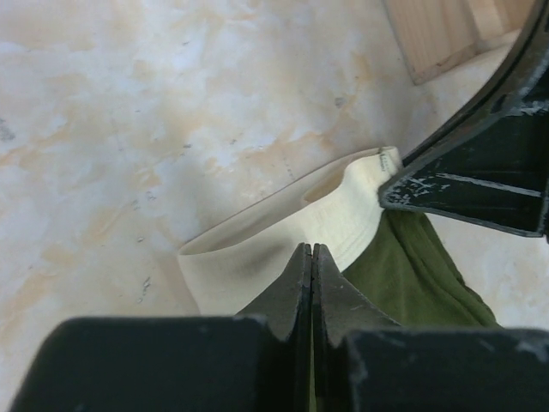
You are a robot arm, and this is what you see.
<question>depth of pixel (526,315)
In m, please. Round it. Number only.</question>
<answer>0.25</answer>
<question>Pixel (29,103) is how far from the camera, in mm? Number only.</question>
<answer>157</answer>
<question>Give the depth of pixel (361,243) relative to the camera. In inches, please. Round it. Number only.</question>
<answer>7</answer>
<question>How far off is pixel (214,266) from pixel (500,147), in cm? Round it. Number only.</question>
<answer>14</answer>
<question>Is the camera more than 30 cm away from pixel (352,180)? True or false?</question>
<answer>False.</answer>
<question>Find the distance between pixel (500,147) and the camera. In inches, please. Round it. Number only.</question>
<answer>6</answer>
